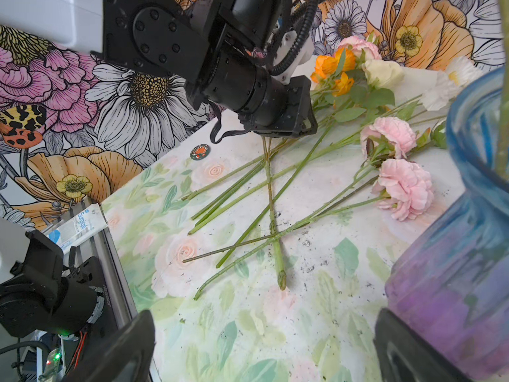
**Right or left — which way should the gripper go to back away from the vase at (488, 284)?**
left

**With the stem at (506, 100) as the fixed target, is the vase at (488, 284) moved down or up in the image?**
up

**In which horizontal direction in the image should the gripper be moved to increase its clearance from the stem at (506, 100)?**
left

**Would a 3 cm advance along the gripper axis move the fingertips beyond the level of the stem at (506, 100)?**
no

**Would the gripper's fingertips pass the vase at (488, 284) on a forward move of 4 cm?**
yes

